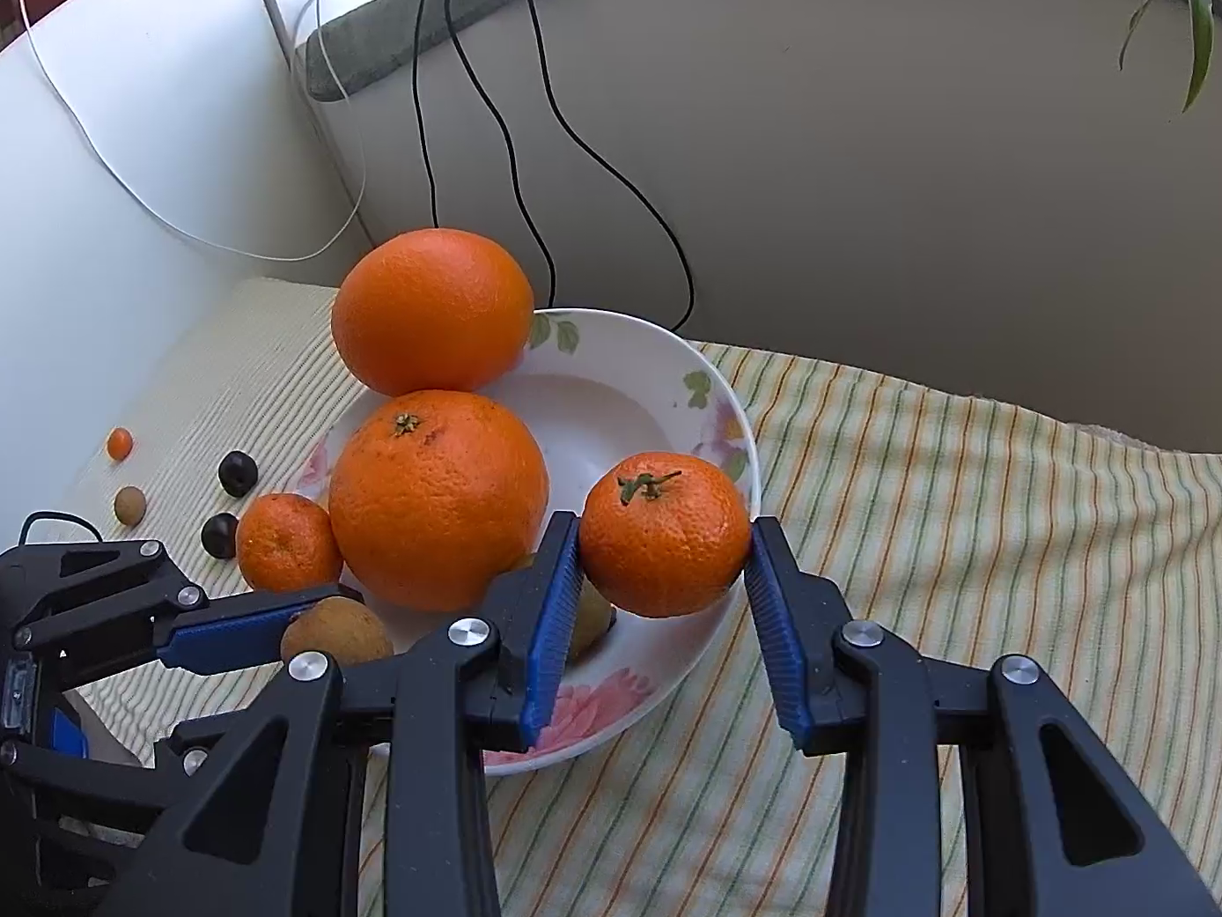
Imagine the robot picked up the stemmed mandarin and placed it at the floral white plate near <620, 384>. Would it have moved the object closer to the camera or farther from the camera?
(a) closer (b) farther
b
From the camera's point of view, does the cloth near <1005, 540> need to move closer or farther to get to the brown longan?
(a) closer (b) farther
a
Would the stemmed mandarin be narrow enough for fingers opened to 0.07 metres?
(a) Yes (b) No
a
From the camera's view, does the brown longan sit to the right or to the left of the cloth near <1005, 540>?
(a) right (b) left
b
